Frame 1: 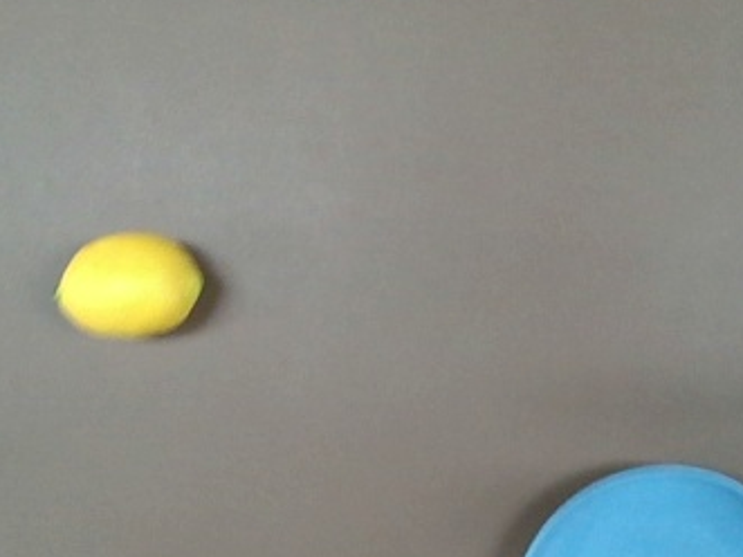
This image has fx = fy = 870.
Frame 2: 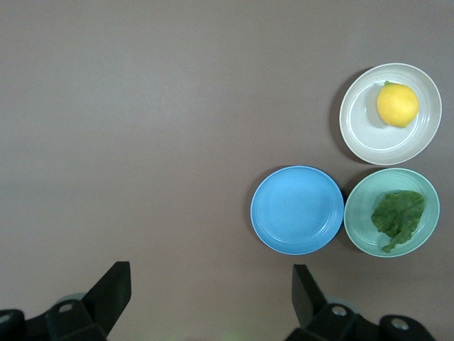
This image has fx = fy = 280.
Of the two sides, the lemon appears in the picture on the right.
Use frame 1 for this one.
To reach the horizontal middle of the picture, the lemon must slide right.
